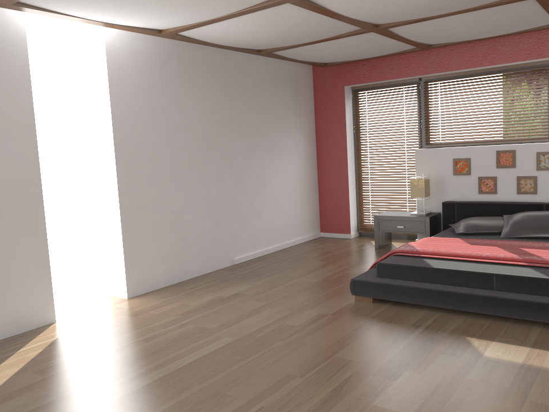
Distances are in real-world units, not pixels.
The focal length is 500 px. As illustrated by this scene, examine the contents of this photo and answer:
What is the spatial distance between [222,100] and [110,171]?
5.40 feet

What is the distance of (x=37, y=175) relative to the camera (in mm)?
3949

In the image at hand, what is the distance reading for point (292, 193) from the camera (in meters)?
6.76

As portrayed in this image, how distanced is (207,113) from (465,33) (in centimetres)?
274

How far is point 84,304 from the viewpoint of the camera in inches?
180

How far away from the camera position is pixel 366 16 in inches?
165

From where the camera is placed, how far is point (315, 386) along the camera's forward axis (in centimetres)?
274

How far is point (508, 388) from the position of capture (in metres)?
2.60

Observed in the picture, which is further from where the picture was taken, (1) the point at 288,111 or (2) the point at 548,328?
(1) the point at 288,111

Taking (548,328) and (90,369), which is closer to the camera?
(90,369)

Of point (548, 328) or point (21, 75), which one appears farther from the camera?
point (21, 75)

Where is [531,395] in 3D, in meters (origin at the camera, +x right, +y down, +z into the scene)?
(1.28, 0.94, 2.51)

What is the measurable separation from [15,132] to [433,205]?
4625mm

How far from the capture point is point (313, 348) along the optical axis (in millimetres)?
3261

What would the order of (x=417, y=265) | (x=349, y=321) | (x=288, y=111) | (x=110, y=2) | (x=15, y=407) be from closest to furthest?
(x=15, y=407) < (x=110, y=2) < (x=349, y=321) < (x=417, y=265) < (x=288, y=111)

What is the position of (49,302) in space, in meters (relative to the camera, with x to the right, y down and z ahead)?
(-1.82, 0.78, 4.05)

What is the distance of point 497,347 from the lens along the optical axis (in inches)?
123

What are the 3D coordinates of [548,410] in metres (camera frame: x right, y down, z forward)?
(1.29, 0.96, 2.37)

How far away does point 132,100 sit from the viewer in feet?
15.3

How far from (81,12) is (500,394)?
11.9 feet

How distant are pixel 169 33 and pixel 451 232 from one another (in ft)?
11.4

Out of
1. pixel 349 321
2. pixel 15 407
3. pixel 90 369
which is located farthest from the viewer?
pixel 349 321

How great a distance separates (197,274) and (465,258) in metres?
2.72
